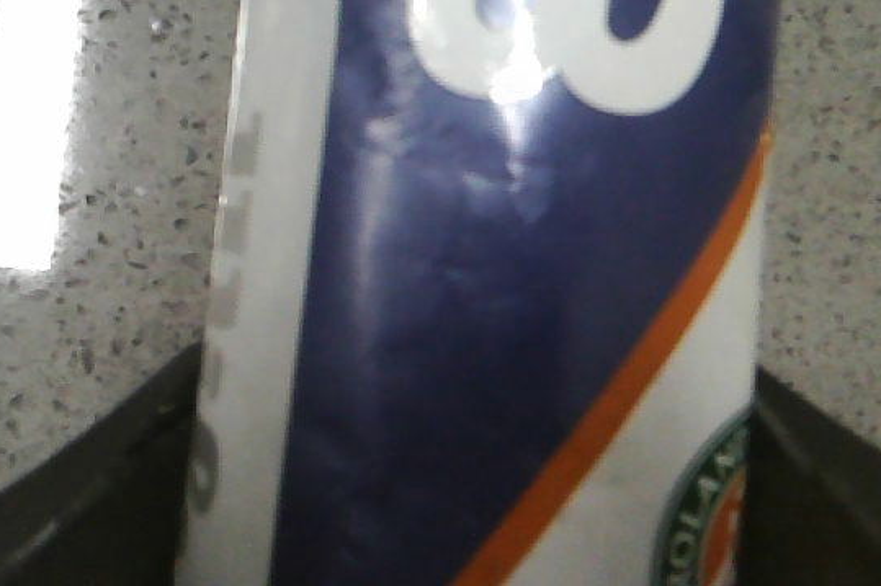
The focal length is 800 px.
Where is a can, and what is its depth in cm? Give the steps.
Position in the image: (481, 350)
Opposite edges: (226, 174), (760, 214)
Size in the image = √((760 - 226)² + (214 - 174)²) = 535 px
Physical size ≈ 5.0 cm
Distance from the camera = focal length · physical size / size in the image = 800 · 5.0 / 535 = 7.5 cm
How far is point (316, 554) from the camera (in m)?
0.071
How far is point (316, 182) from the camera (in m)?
0.071
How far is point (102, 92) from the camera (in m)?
0.136
